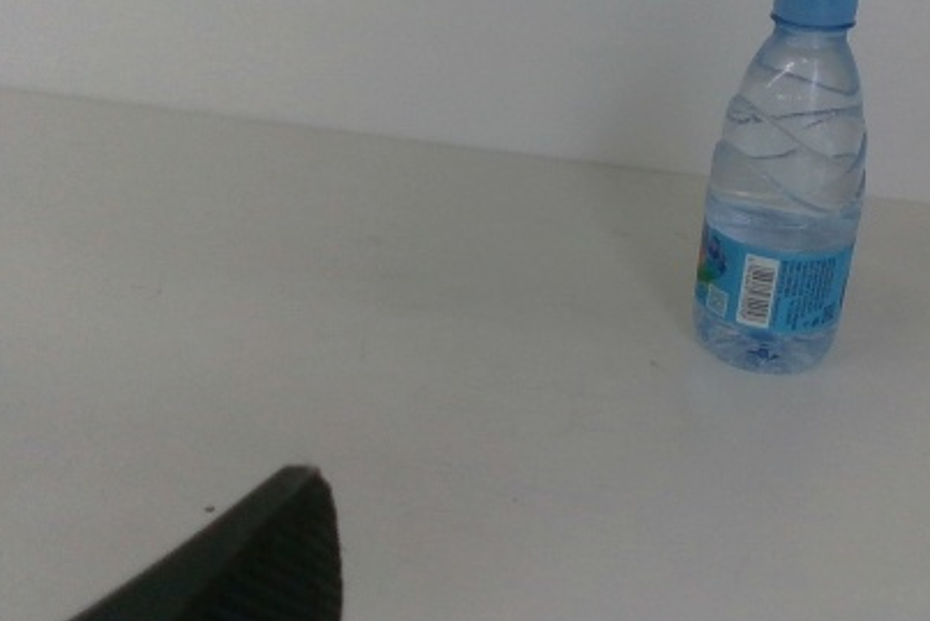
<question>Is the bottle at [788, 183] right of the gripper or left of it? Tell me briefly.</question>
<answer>Pretty sure it's right.</answer>
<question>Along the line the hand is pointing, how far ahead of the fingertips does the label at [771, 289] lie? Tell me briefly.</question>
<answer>31.0 centimetres ahead.</answer>
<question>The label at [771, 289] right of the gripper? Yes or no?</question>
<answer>Yes.</answer>
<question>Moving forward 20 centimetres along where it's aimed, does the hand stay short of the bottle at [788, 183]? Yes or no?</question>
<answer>Yes.</answer>
